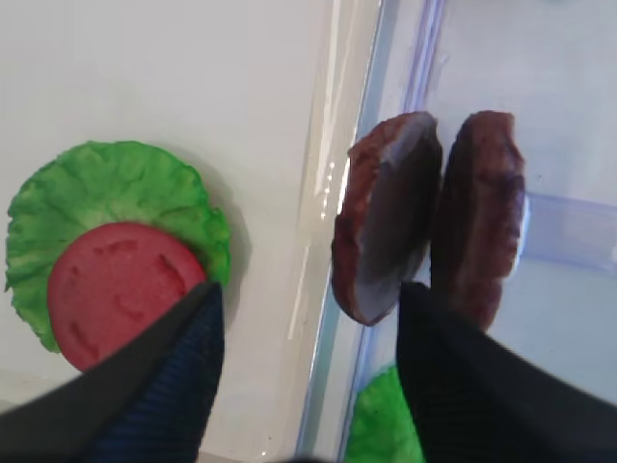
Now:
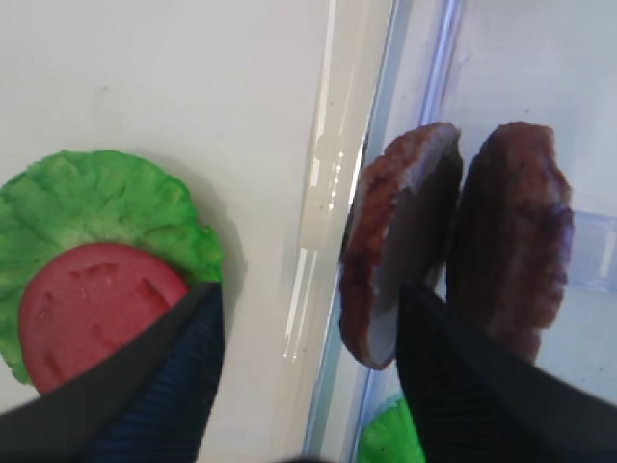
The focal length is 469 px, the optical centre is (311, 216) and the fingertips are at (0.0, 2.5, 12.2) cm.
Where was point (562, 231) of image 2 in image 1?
[515, 193]
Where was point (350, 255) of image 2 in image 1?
[340, 220]
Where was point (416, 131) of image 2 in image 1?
[397, 118]
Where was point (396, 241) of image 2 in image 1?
[379, 207]
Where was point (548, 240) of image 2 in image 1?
[503, 201]
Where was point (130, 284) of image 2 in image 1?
[148, 259]
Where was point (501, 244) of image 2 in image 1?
[469, 210]
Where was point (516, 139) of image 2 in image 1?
[480, 122]
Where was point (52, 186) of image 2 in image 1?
[78, 173]
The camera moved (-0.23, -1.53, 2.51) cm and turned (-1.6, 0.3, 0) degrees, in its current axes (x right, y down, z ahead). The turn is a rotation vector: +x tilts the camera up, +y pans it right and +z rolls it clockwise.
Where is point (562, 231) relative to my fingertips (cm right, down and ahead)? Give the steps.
Same point in image 1: (515, 193)
Lens distortion: small
With the camera's turn undone = (515, 193) rotated by (1.6, -0.3, 0) degrees = (512, 180)
Shift in y = 180 − 231 = -51 px
Pixels from centre = 180 − 216 = -36 px
Depth = (focal length × move down − pixels from centre × move ahead) ÷ shift = (469 × (-1.53) − (-36) × 2.51) ÷ (-51) = (-717.57 − (-90.36)) ÷ (-51) = -627.21 ÷ (-51) = 12.3 cm
Right of the camera = (x − centre x) × depth ÷ focal length = (562 − 311) × 12.3 ÷ 469 = 6.6 cm
Down from the camera = (y − centre y) × depth ÷ focal length = (231 − 216) × 12.3 ÷ 469 = 0.4 cm
Offset = (right, down, depth) − fingertips = (6.6, 0.4, 12.3) − (0.0, 2.5, 12.2) = (6.6, -2.1, 0.1) cm
Between the fingers? no
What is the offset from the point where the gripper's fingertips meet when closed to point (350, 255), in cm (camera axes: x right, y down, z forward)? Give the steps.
Same point in image 1: (340, 220)
Lens distortion: small
With the camera's turn undone = (340, 220) rotated by (1.6, -0.3, 0) degrees = (338, 207)
Shift in y = 207 − 255 = -48 px
Pixels from centre = 207 − 216 = -9 px
Depth = (focal length × move down − pixels from centre × move ahead) ÷ shift = (469 × (-1.53) − (-9) × 2.51) ÷ (-48) = (-717.57 − (-22.59)) ÷ (-48) = -694.98 ÷ (-48) = 14.5 cm
Right of the camera = (x − centre x) × depth ÷ focal length = (350 − 311) × 14.5 ÷ 469 = 1.2 cm
Down from the camera = (y − centre y) × depth ÷ focal length = (255 − 216) × 14.5 ÷ 469 = 1.2 cm
Offset = (right, down, depth) − fingertips = (1.2, 1.2, 14.5) − (0.0, 2.5, 12.2) = (1.2, -1.3, 2.3) cm
Between the fingers? no
